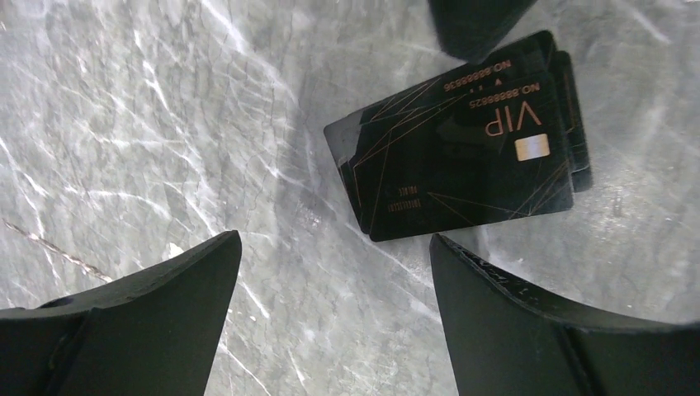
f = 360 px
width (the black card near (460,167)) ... 2.0 inches
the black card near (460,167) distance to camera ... 5.8 inches
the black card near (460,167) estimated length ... 3.5 inches
